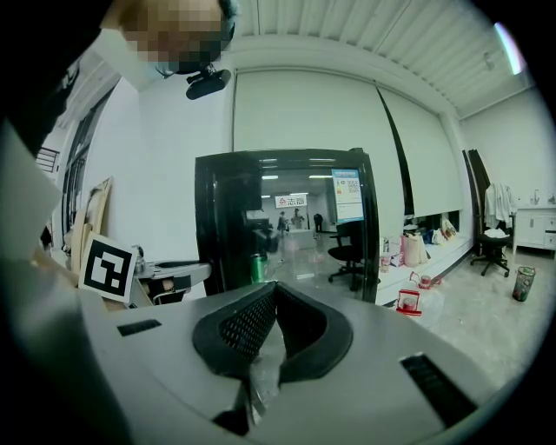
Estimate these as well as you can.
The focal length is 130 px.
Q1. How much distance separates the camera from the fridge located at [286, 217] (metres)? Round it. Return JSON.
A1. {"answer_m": 0.26}

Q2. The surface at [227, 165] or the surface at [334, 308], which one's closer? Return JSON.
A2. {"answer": "surface at [334, 308]"}

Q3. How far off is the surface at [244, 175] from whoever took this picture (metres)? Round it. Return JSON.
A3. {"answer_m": 0.25}

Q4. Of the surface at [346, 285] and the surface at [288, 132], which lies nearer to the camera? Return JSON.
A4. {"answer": "surface at [346, 285]"}

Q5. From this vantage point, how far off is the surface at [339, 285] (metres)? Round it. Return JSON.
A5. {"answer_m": 0.26}

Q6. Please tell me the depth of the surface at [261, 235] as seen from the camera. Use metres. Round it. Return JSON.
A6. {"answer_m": 0.25}

